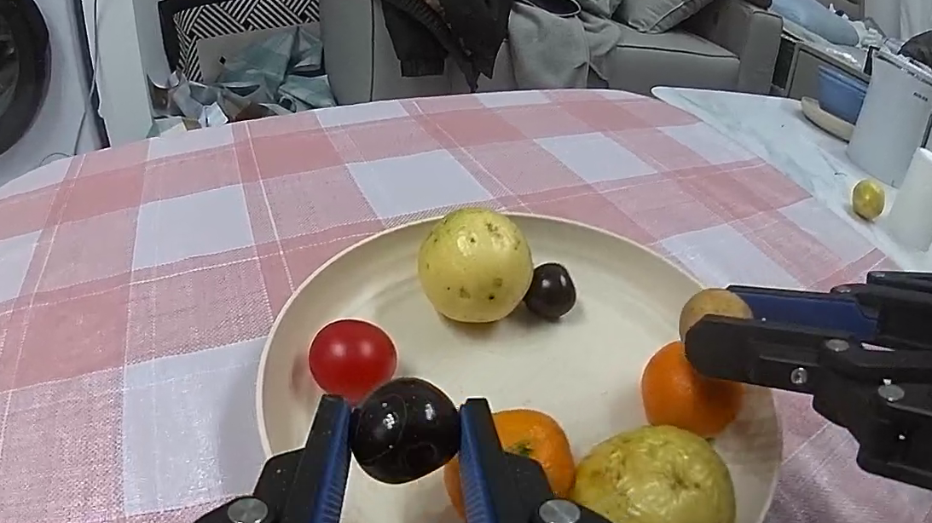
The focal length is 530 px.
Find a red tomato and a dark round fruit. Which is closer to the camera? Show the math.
Red tomato: at (354, 359), depth ~ 18.0 cm
Dark round fruit: at (406, 428), depth ~ 11.1 cm
Depths: 11.1 < 18.0
Closer to the camera: dark round fruit
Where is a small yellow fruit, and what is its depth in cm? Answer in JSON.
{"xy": [714, 301], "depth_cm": 14.7}
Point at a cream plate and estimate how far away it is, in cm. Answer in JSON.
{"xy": [576, 370], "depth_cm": 20.7}
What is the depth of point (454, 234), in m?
0.20
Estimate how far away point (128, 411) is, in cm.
18.9
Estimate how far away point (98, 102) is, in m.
1.09
